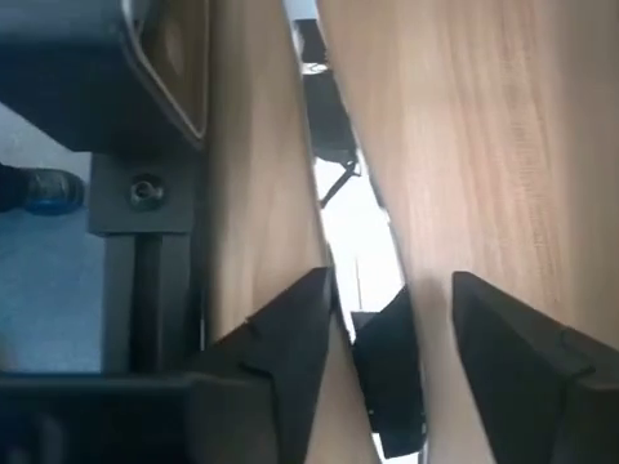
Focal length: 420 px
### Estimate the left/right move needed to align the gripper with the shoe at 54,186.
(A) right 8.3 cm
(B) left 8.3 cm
(B)

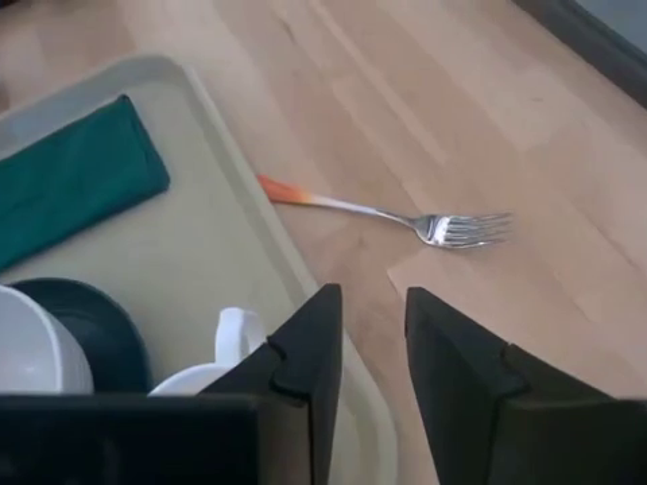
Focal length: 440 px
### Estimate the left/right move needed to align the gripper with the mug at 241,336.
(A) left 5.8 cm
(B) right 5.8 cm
(A)

